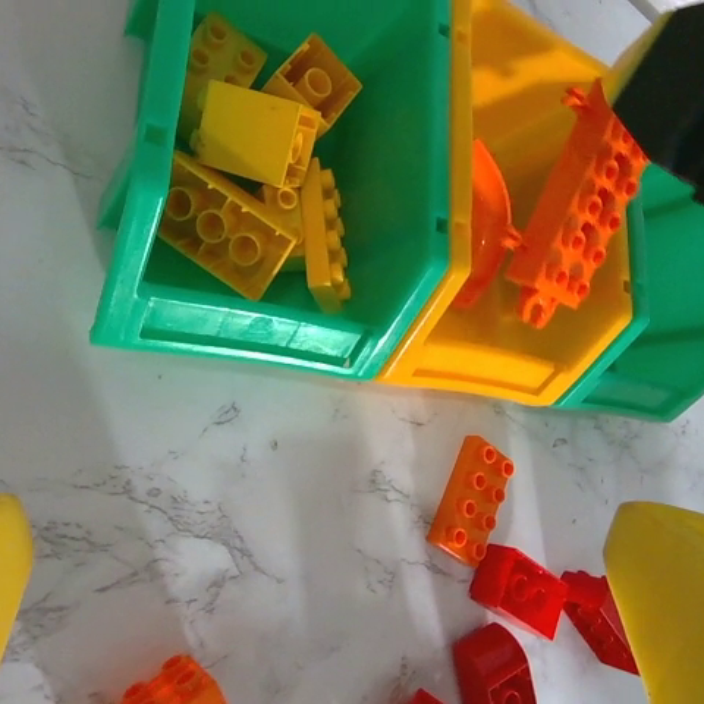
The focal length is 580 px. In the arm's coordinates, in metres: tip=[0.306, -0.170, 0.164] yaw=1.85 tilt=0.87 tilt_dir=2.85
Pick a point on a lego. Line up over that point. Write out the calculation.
Lego: at (574, 203)
Where the gripper would land: (107, 482)
Gap right in the picture ≈ 0.162 m
Gap up in the picture ≈ 0.118 m
Picture right, in the arm's axes = (cos(yaw), sin(yaw)) = (cos(1.85), sin(1.85)) = (-0.276, 0.961)
Picture up, in the arm's axes = (-sin(yaw), cos(yaw)) = (-0.961, -0.276)
Move = gap right * picture right + gap up * picture up = 0.162 * (-0.276, 0.961) + 0.118 * (-0.961, -0.276) = (-0.158, 0.123) m
Target = tip + move = (0.306, -0.170) + (-0.158, 0.123) = (0.148, -0.047) m
Distance to move = sqrt((-0.158)^2 + 0.123^2) = 0.200 m
Lined up already (within 0.02 m)? 0.200 >= 0.02, so no
